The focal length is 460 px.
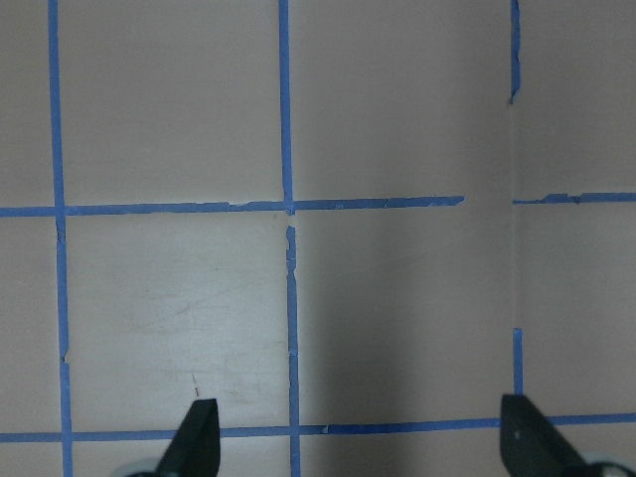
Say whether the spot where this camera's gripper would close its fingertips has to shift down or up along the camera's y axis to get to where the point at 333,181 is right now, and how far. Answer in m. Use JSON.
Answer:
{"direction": "up", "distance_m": 0.118}

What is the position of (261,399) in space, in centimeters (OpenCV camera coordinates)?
(-6.5, 17.4, 49.2)

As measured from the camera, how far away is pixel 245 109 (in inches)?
19.09

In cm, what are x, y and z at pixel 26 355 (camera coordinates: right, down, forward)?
(-31.3, 12.5, 48.5)

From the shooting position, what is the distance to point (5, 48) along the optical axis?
1.566 ft

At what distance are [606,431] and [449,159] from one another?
346mm

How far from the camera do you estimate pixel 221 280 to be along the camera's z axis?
488 mm

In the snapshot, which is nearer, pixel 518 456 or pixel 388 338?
pixel 518 456

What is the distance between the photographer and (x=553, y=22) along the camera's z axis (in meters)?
0.491

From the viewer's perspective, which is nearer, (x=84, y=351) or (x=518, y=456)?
(x=518, y=456)

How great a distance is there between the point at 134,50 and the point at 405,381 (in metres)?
0.453

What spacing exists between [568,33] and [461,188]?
0.665 feet

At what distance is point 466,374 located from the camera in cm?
49.7

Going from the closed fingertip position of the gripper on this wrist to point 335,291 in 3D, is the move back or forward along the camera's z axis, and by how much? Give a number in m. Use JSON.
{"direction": "forward", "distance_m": 0.331}

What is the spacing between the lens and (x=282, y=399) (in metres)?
0.492

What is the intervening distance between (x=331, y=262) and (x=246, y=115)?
179mm

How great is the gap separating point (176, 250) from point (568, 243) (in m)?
0.421

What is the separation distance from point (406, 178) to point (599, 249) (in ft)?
0.736

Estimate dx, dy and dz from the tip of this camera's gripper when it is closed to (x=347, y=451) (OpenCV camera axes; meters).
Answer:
(0.015, 0.172, 0.335)

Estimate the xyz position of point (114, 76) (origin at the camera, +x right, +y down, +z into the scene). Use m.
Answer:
(-0.217, -0.169, 0.481)

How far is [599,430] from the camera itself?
502 mm

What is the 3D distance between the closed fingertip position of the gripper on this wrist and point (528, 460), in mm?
57

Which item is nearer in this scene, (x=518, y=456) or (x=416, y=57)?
(x=518, y=456)

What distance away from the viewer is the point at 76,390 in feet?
1.598

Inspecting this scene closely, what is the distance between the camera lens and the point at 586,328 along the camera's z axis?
19.65 inches
